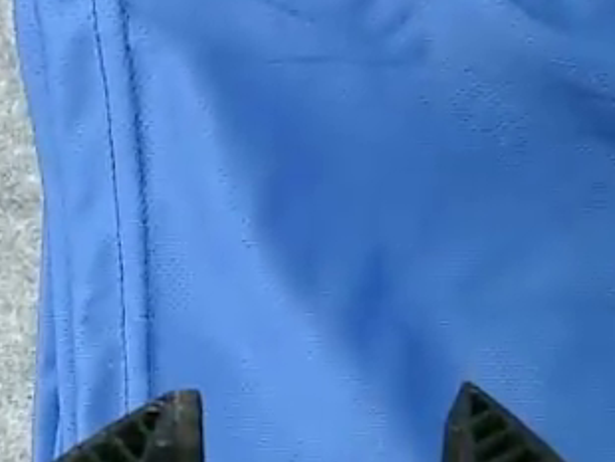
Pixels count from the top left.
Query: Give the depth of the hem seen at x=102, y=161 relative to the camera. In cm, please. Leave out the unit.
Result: 20.3
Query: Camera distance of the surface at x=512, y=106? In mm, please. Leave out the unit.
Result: 217
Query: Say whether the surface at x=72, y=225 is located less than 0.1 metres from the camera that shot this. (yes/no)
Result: No.
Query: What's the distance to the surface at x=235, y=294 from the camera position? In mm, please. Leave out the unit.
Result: 211
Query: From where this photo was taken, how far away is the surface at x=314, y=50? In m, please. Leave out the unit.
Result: 0.208
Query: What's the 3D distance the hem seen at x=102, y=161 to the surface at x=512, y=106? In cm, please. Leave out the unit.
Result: 9.6
